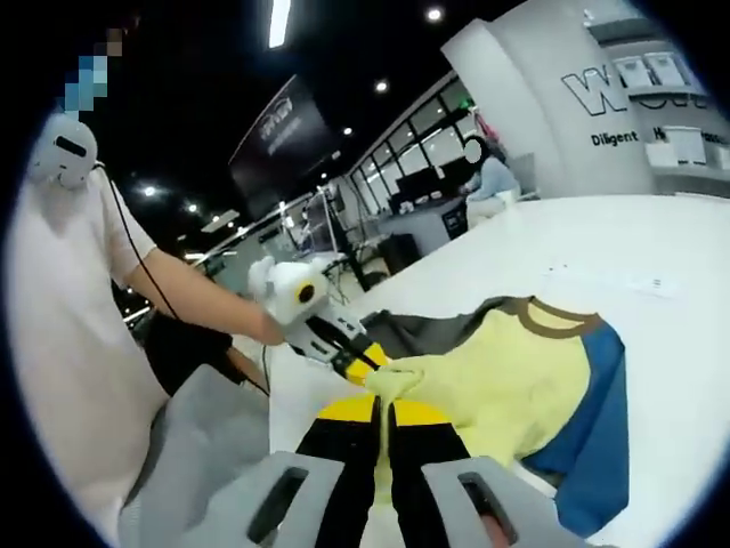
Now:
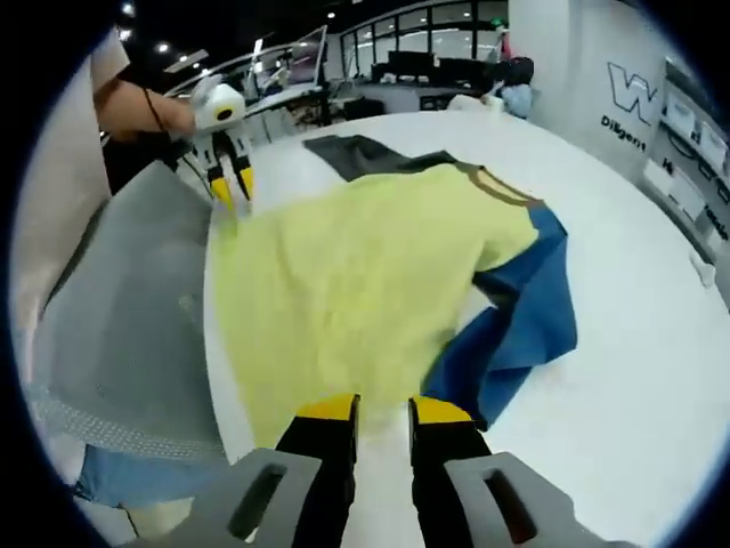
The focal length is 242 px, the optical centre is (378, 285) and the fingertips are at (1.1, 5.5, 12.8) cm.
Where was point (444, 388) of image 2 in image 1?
out of view
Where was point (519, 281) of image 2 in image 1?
[569, 457]
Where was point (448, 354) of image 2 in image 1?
out of view
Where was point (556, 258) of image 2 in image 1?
[614, 395]
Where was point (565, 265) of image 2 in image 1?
[626, 397]
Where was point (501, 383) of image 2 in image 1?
out of view
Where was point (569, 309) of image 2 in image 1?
[623, 460]
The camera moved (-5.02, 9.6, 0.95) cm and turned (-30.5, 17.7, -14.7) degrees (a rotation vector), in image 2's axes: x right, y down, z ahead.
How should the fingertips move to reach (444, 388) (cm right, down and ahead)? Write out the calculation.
Match in image 1: out of view, so can't triangulate
Estimated depth ≈ 14.6 cm
Right of the camera ≈ 4.4 cm
Down from the camera ≈ 6.9 cm
Offset = (right, down, depth) − fingertips = (4.4, 6.9, 14.6) − (1.1, 5.5, 12.8) = (3.3, 1.4, 1.8) cm
Between the fingers? no
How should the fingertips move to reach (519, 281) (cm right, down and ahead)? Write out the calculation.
Match in image 1: (569, 457)
Lens distortion: too large to triangulate
Estimated depth ≈ 19.7 cm
Right of the camera ≈ 13.1 cm
Down from the camera ≈ -0.3 cm
Offset = (right, down, depth) − fingertips = (13.1, -0.3, 19.7) − (1.1, 5.5, 12.8) = (12.0, -5.8, 6.9) cm
Between the fingers? no
